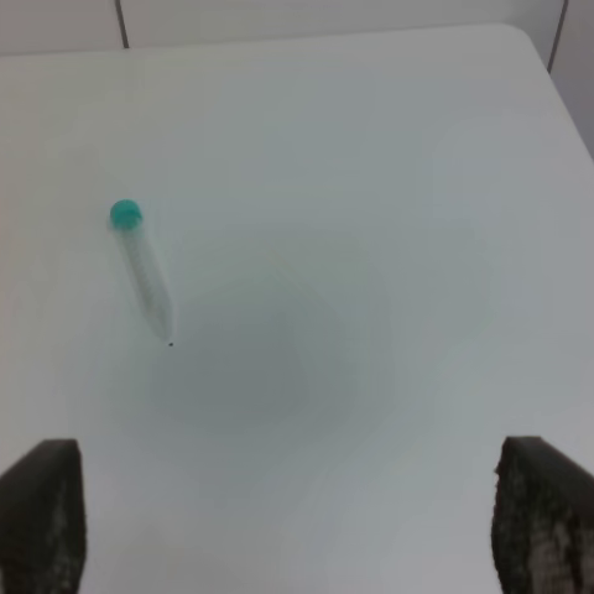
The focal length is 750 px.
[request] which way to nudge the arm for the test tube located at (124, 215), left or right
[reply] Hmm, left.
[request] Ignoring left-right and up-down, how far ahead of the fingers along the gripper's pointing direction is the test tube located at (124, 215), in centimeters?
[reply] The test tube located at (124, 215): 42.3 centimeters.
